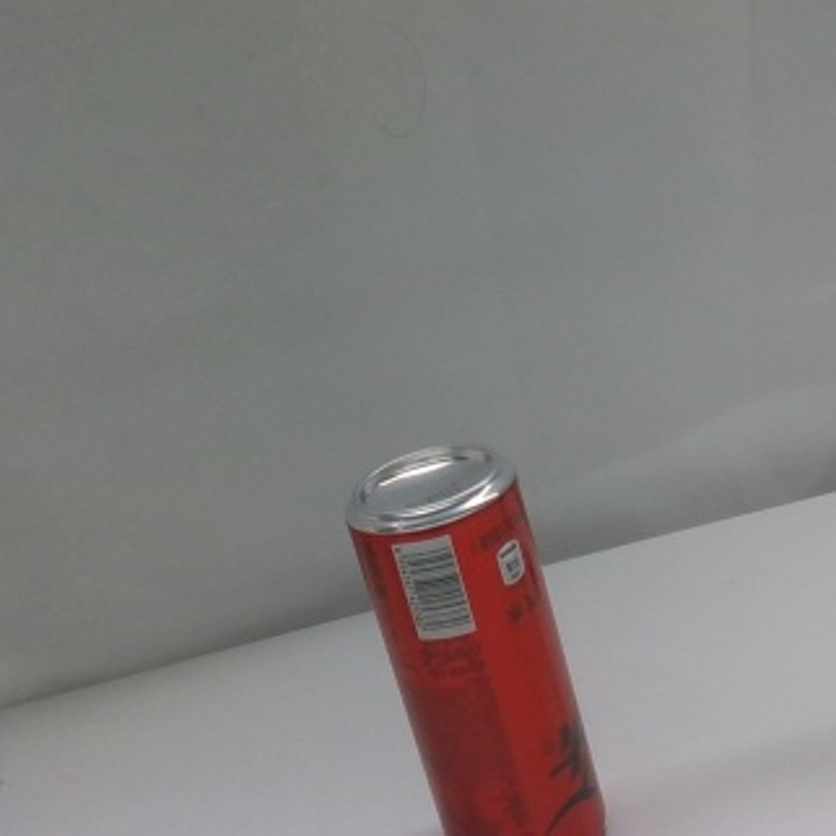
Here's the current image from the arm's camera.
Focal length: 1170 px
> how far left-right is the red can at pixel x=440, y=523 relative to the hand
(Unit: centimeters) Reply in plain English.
Around 0.4 centimetres left.
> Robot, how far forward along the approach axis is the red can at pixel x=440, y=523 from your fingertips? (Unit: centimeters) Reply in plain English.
Close to 20.0 centimetres.
